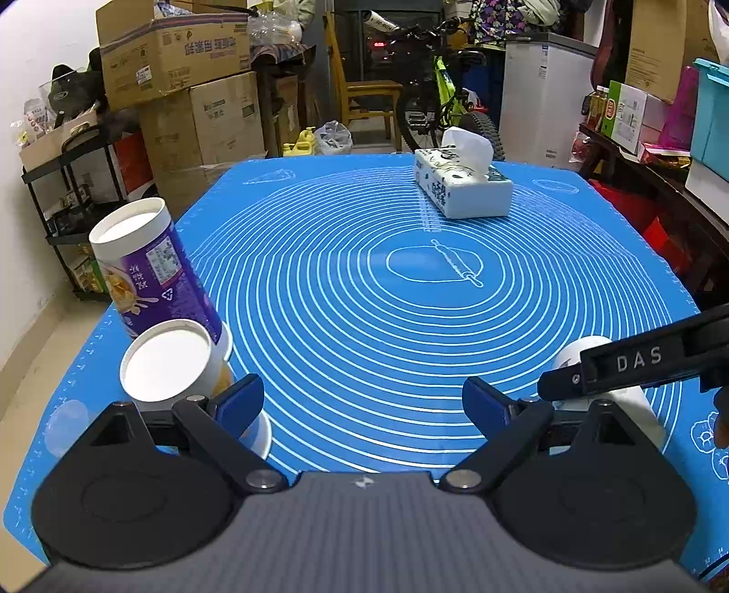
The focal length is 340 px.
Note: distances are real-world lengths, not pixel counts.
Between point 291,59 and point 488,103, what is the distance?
4.145 ft

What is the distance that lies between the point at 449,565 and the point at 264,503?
33 mm

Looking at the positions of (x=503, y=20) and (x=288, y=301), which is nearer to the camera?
(x=288, y=301)

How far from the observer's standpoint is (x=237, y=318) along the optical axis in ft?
0.910

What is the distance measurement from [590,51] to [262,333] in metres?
1.583

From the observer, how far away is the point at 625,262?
0.327 m

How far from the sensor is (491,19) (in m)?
1.390

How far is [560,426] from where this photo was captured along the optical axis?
81mm

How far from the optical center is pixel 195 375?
13.0 centimetres

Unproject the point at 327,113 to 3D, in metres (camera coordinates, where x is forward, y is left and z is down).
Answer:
(1.919, 0.241, -1.167)

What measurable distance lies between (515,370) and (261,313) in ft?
0.687

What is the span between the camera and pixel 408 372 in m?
0.233

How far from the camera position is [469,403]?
5.31 inches

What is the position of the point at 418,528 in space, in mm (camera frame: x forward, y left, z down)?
(46, -9, 38)

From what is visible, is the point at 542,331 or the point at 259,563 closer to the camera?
the point at 259,563

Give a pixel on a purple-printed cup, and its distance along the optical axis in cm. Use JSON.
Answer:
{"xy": [156, 269], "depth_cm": 17.1}

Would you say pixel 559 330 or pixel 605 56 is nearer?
pixel 559 330

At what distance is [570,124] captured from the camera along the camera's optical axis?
44.34 inches
